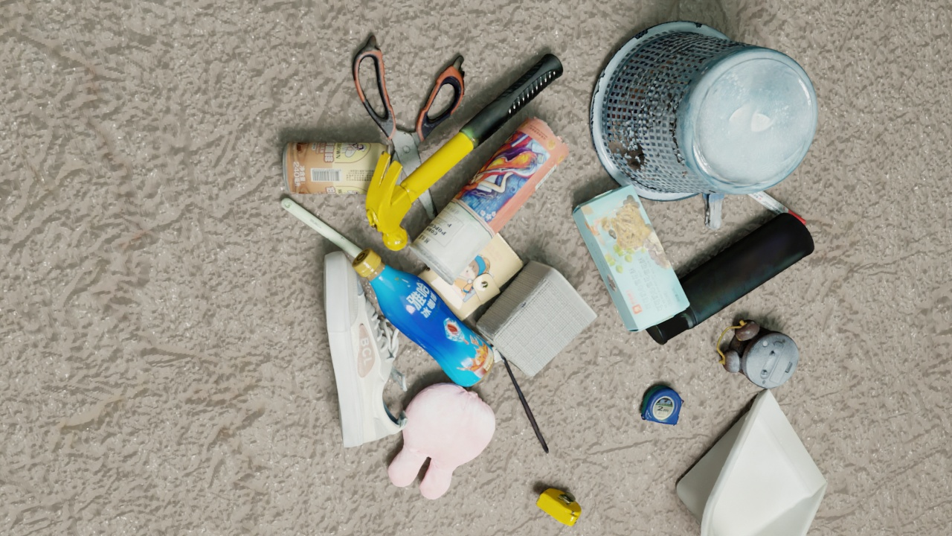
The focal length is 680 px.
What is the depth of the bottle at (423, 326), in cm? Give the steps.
Edges: (358, 254), (483, 377)
Physical span across the line of sight ≈ 21.1 cm
Span in the image = √((483 - 358)² + (377 - 254)²) = 175 px
Distance from the camera = focal length × physical span / span in the image = 680 × 21.1 / 175 = 82.0 cm
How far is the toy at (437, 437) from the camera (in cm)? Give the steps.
Edges: (463, 387), (421, 494)
Physical span across the line of sight ≈ 15.0 cm
Span in the image = √((463 - 421)² + (494 - 387)²) = 115 px
Distance from the camera = focal length × physical span / span in the image = 680 × 15.0 / 115 = 88.7 cm
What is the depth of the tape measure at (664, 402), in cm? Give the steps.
Edges: (641, 404), (682, 404)
Physical span across the line of sight ≈ 5.8 cm
Span in the image = 682 - 641 = 41 px
Distance from the camera = focal length × physical span / span in the image = 680 × 5.8 / 41 = 96.2 cm
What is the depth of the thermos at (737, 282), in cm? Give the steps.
Edges: (646, 329), (806, 228)
Physical span across the line of sight ≈ 25.5 cm
Span in the image = √((806 - 646)² + (329 - 228)²) = 189 px
Distance from the camera = focal length × physical span / span in the image = 680 × 25.5 / 189 = 91.7 cm
